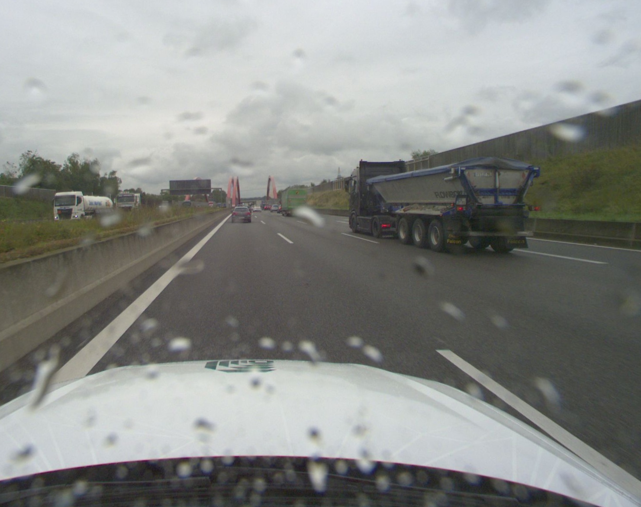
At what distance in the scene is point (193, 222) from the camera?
20754 millimetres

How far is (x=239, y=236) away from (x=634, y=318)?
1557cm

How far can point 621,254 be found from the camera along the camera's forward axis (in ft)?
49.7

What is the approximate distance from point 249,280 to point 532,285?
17.5 feet

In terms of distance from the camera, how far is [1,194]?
47.3m

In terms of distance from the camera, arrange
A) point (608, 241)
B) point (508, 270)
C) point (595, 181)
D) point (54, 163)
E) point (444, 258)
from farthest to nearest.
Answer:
point (54, 163), point (595, 181), point (608, 241), point (444, 258), point (508, 270)

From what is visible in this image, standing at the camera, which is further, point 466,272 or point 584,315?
point 466,272

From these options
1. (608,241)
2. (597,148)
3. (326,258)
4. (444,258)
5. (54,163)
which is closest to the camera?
(326,258)

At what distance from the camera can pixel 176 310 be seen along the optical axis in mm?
5993

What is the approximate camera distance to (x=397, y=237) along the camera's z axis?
62.3 ft

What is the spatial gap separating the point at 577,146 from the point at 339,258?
2668 cm

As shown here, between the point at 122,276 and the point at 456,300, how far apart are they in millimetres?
5799

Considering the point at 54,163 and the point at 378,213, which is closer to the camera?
the point at 378,213

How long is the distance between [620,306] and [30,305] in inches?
319

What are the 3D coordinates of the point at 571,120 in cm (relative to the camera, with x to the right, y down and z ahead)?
(1673, -919, 3216)

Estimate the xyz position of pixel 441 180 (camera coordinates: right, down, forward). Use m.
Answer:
(3.74, -2.40, 14.55)

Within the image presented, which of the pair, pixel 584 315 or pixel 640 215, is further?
pixel 640 215

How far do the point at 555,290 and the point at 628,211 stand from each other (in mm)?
16110

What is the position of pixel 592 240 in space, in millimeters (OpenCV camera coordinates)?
(10469, -669, 19460)

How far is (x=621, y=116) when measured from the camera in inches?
1125

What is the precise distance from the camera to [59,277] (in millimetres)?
4991

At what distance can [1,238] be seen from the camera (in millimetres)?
6814

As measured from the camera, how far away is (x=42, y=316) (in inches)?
171
